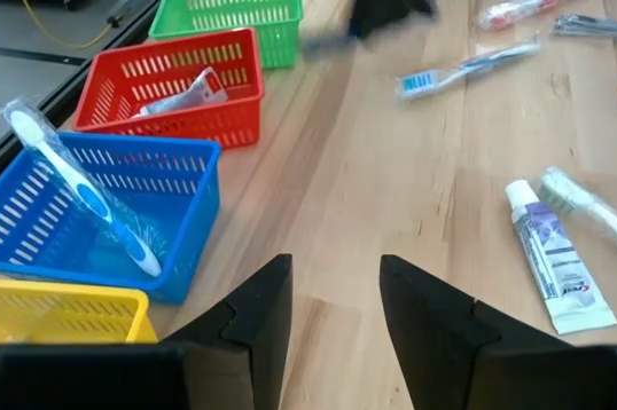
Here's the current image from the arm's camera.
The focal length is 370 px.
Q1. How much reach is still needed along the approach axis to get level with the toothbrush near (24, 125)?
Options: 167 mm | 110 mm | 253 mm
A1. 167 mm

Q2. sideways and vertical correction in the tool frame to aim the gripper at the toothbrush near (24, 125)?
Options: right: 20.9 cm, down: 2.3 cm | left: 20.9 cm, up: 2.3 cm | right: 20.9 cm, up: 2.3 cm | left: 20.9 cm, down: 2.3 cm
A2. left: 20.9 cm, up: 2.3 cm

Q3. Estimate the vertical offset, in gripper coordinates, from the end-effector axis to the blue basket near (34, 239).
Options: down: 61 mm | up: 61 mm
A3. down: 61 mm

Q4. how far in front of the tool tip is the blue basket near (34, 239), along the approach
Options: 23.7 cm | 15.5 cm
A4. 15.5 cm

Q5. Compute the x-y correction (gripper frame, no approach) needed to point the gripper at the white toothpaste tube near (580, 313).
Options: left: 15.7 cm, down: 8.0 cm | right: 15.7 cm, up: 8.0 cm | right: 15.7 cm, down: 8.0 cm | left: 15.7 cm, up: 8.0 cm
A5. right: 15.7 cm, down: 8.0 cm

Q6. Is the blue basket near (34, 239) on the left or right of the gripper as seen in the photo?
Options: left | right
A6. left

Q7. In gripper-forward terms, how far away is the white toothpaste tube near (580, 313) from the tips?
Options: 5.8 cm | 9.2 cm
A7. 9.2 cm

